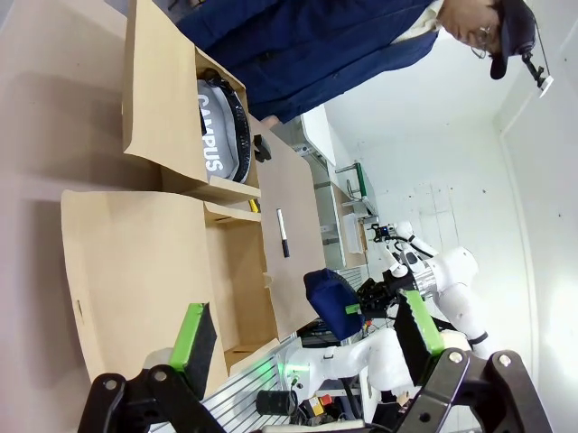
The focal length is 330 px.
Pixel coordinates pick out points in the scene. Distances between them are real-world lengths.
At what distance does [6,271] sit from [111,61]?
1.089ft

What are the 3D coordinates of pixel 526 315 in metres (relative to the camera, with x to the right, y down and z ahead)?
(2.406, 0.955, 2.615)

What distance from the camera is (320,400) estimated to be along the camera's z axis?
1099 mm

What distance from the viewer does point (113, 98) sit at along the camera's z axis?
0.400 m

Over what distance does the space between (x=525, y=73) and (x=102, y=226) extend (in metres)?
3.468

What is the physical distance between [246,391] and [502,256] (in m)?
3.085

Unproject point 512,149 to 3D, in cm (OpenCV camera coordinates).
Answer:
(238.5, -76.9, 287.0)

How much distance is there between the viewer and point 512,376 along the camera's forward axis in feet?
0.248

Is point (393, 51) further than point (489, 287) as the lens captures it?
No

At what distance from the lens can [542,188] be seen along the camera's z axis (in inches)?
95.39

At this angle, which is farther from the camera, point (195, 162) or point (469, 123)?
point (469, 123)

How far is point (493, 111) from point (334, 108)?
1.786 meters

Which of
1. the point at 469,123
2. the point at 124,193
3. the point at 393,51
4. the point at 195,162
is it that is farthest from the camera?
the point at 469,123

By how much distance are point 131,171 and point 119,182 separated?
0.029 m

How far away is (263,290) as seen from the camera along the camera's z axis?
0.599 metres

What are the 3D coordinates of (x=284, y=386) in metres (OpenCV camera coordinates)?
(-0.013, 0.558, 1.012)

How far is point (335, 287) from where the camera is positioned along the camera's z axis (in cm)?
74.2

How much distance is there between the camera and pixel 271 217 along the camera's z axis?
0.860 meters

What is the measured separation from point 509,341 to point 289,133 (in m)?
2.971

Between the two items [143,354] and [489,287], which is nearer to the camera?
[143,354]

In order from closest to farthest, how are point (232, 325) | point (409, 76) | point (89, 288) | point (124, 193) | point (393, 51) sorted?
point (89, 288)
point (124, 193)
point (232, 325)
point (393, 51)
point (409, 76)

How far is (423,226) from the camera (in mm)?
3290

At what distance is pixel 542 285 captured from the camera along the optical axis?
2.466 metres
